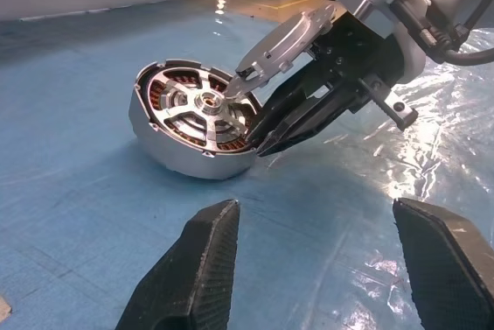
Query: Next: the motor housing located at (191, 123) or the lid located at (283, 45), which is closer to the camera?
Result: The lid sits closer.
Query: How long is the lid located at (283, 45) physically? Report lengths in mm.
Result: It measures roughly 77 mm.
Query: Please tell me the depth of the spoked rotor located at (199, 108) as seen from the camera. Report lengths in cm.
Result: The depth is 22.5 cm.
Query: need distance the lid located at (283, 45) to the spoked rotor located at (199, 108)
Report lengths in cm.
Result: 7.2 cm or so.
